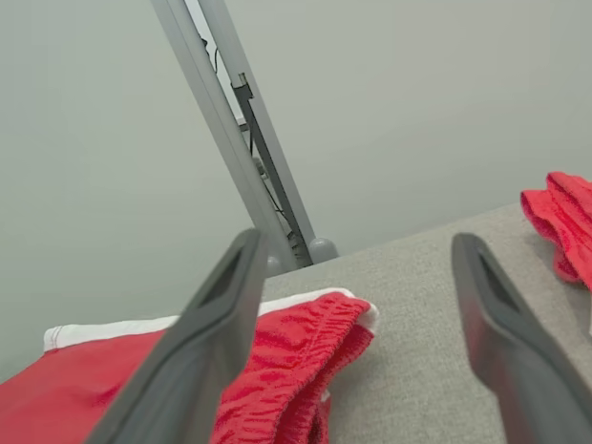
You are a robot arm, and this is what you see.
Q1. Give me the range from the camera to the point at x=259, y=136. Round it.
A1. The camera is 66 cm from the point at x=259, y=136.

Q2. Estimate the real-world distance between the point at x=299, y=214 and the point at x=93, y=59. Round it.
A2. approx 33 cm

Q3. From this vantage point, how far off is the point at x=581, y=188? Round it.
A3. About 26 cm.

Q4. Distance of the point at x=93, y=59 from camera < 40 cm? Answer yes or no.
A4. No

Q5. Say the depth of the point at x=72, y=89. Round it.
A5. That's 64 cm.

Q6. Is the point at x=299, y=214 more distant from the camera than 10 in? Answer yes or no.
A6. Yes

